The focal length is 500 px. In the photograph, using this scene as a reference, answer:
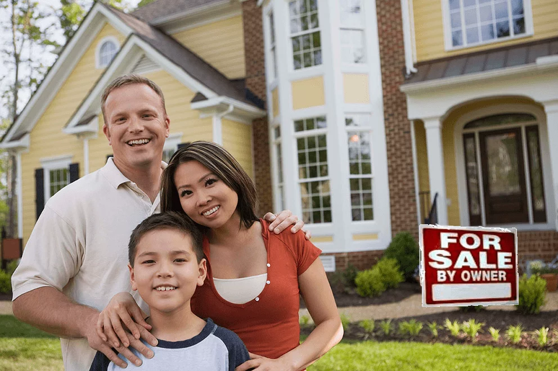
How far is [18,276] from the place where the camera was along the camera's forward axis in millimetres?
1889

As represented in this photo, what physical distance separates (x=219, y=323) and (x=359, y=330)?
197 inches

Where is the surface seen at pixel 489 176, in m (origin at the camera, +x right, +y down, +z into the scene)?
(4.98, -0.22, 11.83)

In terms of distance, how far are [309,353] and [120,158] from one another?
114cm

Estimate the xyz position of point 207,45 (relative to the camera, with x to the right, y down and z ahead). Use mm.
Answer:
(-1982, -3879, 13805)

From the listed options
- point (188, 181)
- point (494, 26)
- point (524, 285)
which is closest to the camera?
point (188, 181)

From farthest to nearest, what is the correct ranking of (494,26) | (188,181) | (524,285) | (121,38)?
(121,38), (494,26), (524,285), (188,181)

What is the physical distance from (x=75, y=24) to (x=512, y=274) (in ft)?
75.8

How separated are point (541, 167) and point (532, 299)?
5.63 metres

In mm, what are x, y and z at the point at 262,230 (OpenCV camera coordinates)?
(-71, 192, 2123)

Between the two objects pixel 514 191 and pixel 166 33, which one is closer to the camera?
pixel 514 191

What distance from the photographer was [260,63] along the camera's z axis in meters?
12.6

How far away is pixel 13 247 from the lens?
1373cm

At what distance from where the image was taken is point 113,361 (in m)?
1.70

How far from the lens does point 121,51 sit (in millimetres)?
11883

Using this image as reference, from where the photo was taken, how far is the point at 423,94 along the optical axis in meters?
10.6

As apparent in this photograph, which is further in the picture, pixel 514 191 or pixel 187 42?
pixel 187 42

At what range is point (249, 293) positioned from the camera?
1949 millimetres

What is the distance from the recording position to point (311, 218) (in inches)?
437

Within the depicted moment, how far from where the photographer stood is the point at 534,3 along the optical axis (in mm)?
10625

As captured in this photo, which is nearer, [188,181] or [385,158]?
[188,181]

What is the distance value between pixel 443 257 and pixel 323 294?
0.96 metres

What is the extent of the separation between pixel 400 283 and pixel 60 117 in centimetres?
1020
